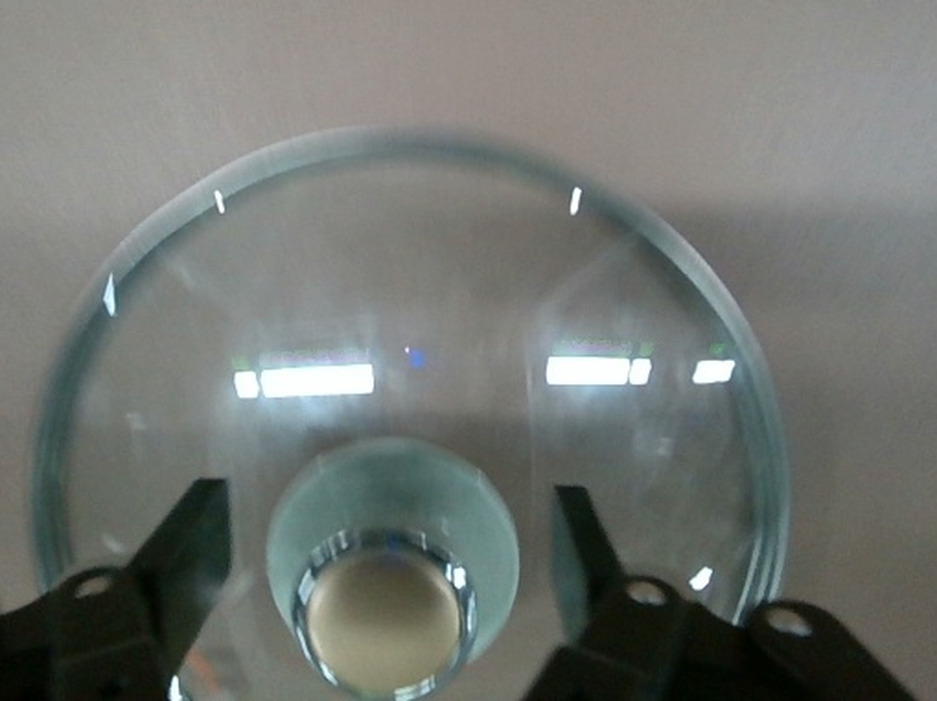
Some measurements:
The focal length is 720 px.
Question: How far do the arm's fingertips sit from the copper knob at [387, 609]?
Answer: 1.6 cm

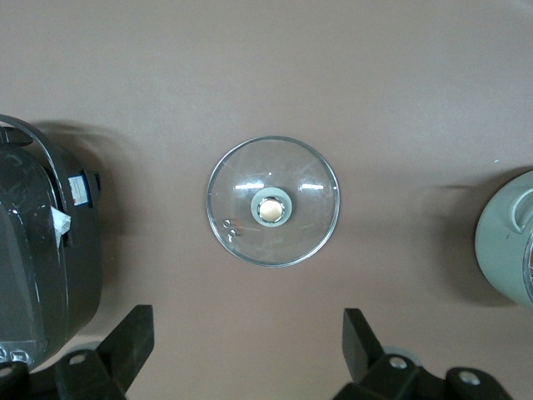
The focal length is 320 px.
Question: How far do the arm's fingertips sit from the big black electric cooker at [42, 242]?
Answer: 41.0 cm

